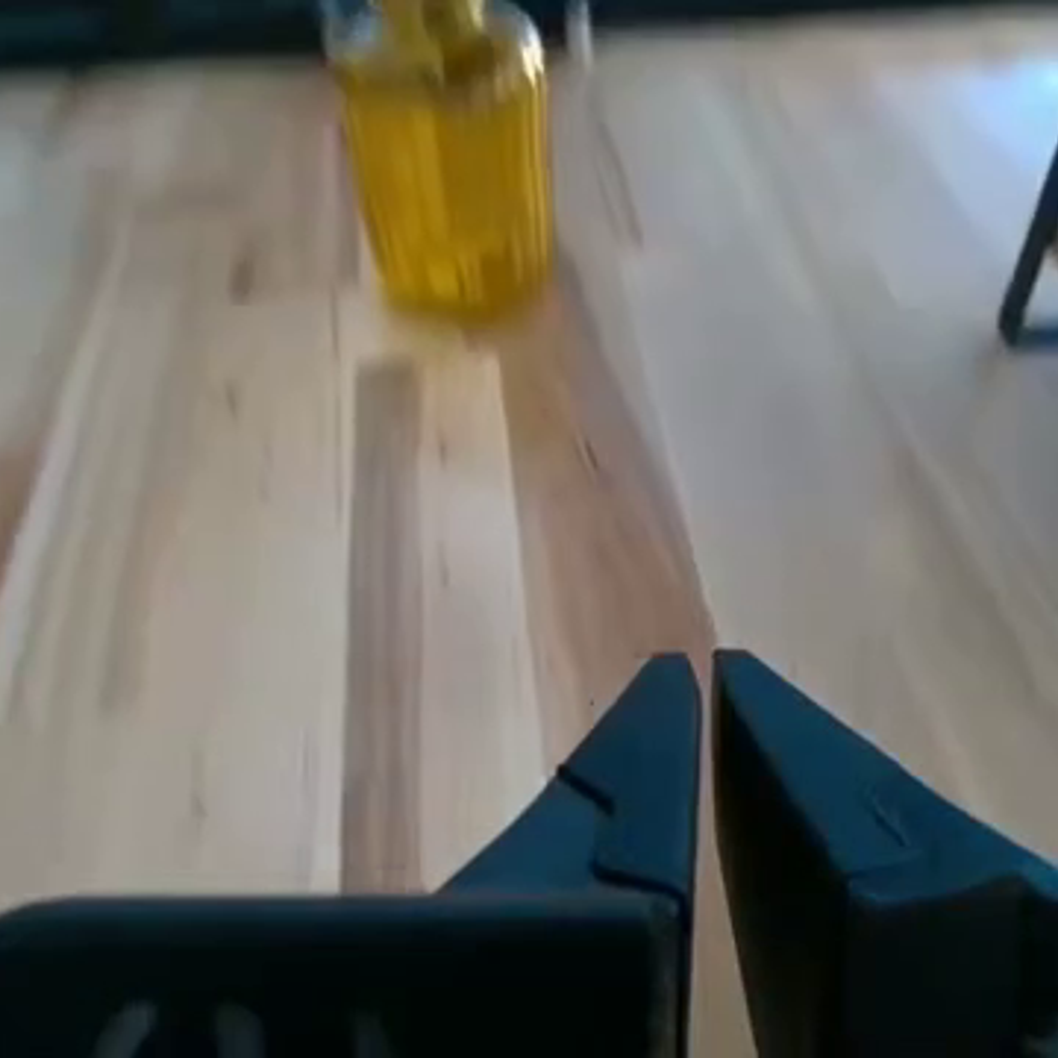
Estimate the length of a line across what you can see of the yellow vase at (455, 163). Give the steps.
True size: about 5.9 cm
Edges: (350, 168), (547, 160)
Size in pixels = sqrt((547 - 350)^2 + (168 - 160)^2) = 197 px
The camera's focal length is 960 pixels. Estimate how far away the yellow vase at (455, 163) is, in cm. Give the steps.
Depth = focal length * true size / size in pixels = 960 * 5.9 / 197 = 28.8 cm
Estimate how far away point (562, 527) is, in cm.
25.5
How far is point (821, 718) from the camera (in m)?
0.085
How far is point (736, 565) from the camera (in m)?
0.246
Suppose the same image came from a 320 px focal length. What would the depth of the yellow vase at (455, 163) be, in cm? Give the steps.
Depth = focal length * true size / size in pixels = 320 * 5.9 / 197 = 9.6 cm
